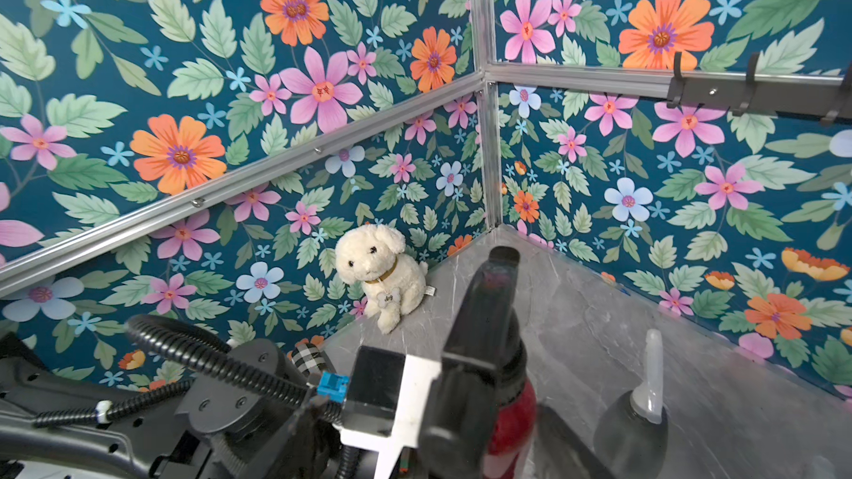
Q: How far does the hand need to go straight ahead to be even with the bottle at pixel [504, 472]? Tell me briefly.
A: Roughly 3.3 cm ahead of the tips.
Q: From the wrist cam's point of view, where is the bottle at pixel [504, 472] relative to the gripper's aim, horizontally and vertically? Tell me briefly.
A: 4.5 cm right and 7.9 cm down.
